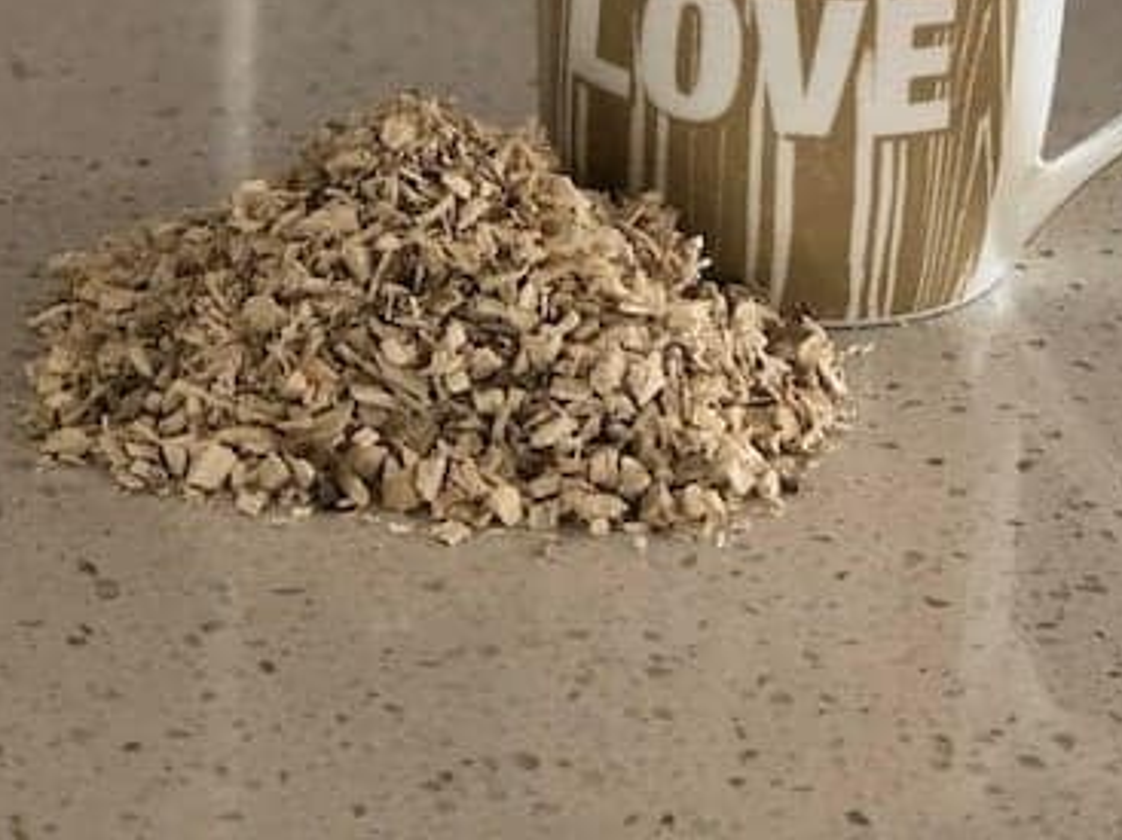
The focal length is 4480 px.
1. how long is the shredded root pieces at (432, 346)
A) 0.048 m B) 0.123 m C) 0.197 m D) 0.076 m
B
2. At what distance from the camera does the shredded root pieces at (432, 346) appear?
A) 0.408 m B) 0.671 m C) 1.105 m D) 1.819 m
B
